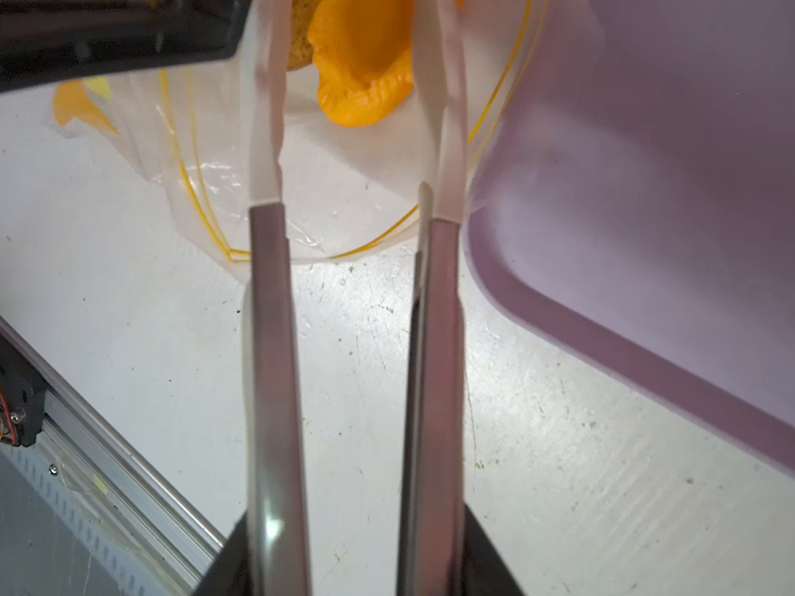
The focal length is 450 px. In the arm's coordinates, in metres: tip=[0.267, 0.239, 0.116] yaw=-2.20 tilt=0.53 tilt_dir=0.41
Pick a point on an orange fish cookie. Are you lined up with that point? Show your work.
Orange fish cookie: at (358, 28)
Going straight down, the gripper lands at: (482, 351)
Error right in the image ≈ -0.041 m
Error up in the image ≈ 0.112 m
Image right, in the arm's axes = (cos(yaw), sin(yaw)) = (cos(-2.20), sin(-2.20)) = (-0.589, -0.808)
Image up, in the arm's axes = (-sin(yaw), cos(yaw)) = (0.808, -0.589)
Move = error right * image right + error up * image up = -0.041 * (-0.589, -0.808) + 0.112 * (0.808, -0.589) = (0.115, -0.033) m
New position = tip + move = (0.267, 0.239) + (0.115, -0.033) = (0.382, 0.206) m
Distance to move = sqrt(0.115^2 + (-0.033)^2) = 0.120 m
Lined up (within 0.02 m)? 0.120 >= 0.02, so no
